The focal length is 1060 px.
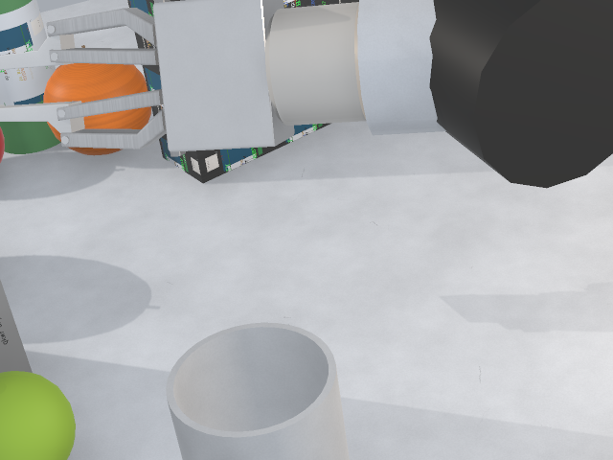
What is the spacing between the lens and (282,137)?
1.880 feet

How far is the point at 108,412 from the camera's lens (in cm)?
56.5

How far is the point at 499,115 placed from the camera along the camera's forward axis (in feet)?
1.61

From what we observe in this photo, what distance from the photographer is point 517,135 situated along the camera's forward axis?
501mm

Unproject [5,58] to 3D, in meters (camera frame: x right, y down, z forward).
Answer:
(-0.170, -0.097, 0.595)

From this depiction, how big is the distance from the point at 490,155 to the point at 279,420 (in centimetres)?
15.8

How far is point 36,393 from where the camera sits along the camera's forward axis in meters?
0.51

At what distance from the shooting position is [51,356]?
613 mm

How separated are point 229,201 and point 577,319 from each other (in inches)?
10.32

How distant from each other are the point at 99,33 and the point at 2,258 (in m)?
0.39

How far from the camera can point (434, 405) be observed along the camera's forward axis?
539mm

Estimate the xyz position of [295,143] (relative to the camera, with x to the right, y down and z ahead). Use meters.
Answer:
(-0.008, -0.065, 0.795)

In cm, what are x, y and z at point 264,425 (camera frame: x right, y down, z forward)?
(-1.9, 8.9, 48.2)

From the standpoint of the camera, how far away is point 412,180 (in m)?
0.73

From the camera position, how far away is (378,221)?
2.262ft
